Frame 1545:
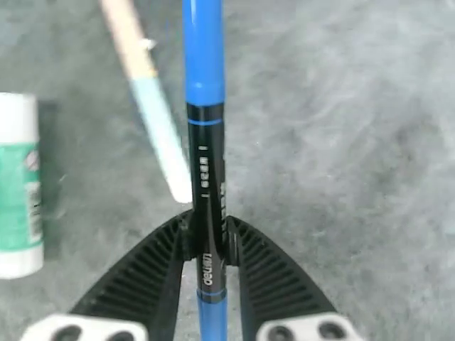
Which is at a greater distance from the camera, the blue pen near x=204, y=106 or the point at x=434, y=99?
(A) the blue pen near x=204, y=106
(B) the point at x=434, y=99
B

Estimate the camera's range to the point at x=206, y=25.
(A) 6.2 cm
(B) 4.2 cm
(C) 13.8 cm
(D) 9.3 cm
D

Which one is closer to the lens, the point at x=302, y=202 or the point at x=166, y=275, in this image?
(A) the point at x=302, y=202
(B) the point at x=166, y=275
B

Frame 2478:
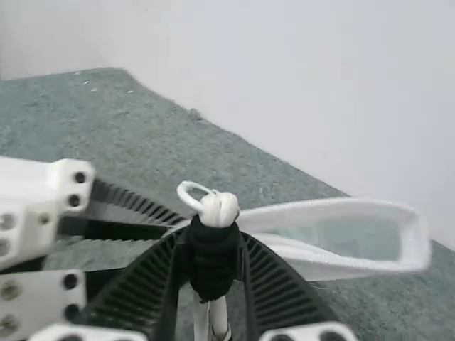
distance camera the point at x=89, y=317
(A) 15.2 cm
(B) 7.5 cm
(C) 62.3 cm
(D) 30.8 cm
B

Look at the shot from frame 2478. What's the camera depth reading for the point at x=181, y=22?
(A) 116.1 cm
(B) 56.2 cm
B

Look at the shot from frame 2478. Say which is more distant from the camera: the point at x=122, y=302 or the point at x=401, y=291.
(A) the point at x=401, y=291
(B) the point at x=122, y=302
A

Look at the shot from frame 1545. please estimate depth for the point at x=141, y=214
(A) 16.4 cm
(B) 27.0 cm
A

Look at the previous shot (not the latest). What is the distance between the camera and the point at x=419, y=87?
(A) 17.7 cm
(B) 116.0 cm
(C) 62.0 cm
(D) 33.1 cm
A

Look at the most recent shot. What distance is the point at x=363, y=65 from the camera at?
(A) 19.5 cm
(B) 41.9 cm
B

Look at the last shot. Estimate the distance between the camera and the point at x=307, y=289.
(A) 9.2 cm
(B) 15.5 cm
A

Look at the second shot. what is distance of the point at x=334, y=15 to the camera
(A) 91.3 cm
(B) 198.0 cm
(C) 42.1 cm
C

